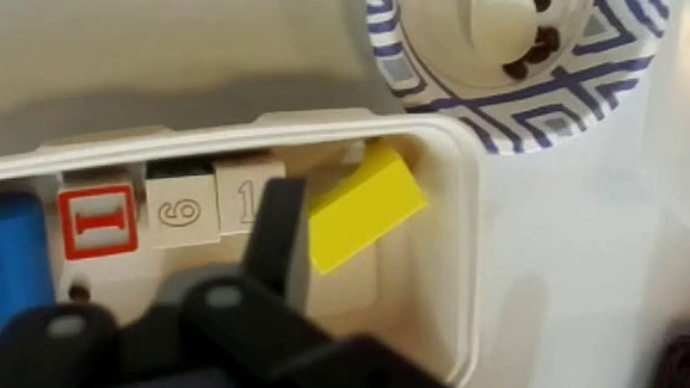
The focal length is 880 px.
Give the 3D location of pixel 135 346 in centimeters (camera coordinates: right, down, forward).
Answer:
(-2.7, 1.9, 11.6)

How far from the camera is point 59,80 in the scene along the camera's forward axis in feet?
1.250

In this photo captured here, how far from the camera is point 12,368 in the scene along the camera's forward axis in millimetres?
103

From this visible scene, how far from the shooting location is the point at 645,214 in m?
0.488

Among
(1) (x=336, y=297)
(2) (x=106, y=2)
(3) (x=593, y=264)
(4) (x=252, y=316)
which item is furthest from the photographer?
(3) (x=593, y=264)

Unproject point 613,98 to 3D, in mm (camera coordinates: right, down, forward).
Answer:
(128, -46, 413)

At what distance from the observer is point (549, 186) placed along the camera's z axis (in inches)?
18.31

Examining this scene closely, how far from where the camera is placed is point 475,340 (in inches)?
17.14

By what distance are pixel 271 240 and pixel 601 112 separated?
1.030 ft

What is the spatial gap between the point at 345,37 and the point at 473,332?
15.7 cm

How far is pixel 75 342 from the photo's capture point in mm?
107

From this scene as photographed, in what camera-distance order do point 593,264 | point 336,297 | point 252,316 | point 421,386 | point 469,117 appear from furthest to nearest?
1. point 593,264
2. point 336,297
3. point 469,117
4. point 252,316
5. point 421,386

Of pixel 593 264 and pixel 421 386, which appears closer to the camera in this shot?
pixel 421 386

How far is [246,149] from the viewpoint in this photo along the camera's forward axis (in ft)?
1.320

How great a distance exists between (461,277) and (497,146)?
2.64 inches

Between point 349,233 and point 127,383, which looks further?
point 349,233

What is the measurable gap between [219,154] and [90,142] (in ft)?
0.216

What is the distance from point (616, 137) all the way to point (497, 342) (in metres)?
0.131

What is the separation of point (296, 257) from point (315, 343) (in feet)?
0.113

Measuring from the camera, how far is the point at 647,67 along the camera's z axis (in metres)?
0.411

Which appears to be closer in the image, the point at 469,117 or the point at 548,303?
the point at 469,117

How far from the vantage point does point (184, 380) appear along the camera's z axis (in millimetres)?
115

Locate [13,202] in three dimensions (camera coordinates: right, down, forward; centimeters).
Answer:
(-13.9, 0.3, 37.5)
